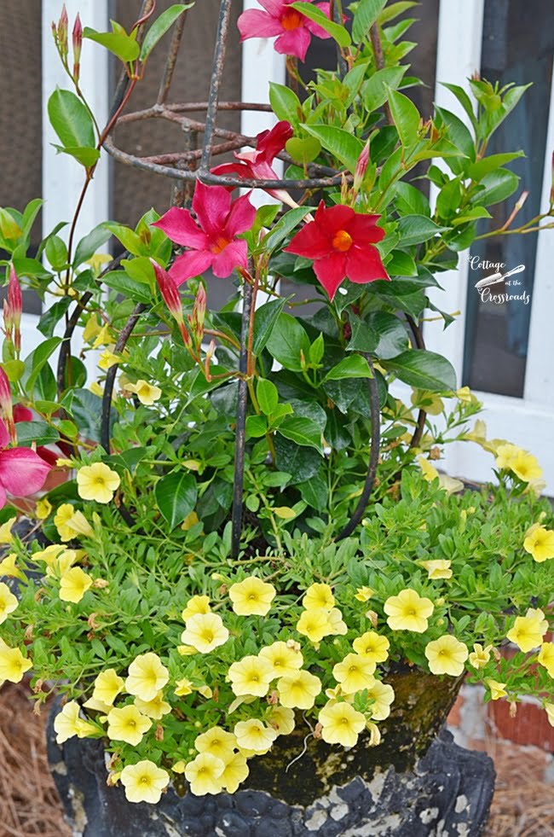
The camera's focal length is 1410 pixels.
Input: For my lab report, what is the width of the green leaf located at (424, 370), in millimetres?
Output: 27 millimetres
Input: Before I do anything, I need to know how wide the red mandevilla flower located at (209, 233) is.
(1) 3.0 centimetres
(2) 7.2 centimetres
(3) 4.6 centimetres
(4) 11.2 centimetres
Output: (2)
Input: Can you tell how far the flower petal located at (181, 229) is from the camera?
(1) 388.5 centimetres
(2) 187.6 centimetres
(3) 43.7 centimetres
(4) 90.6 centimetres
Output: (4)
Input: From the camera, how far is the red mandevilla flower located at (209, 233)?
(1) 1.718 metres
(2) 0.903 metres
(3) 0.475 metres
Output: (2)
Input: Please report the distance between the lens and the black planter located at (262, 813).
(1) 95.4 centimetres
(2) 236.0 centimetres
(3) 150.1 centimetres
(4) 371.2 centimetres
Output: (1)
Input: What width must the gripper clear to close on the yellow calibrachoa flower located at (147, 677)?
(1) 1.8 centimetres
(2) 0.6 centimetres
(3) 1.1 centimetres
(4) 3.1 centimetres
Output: (4)
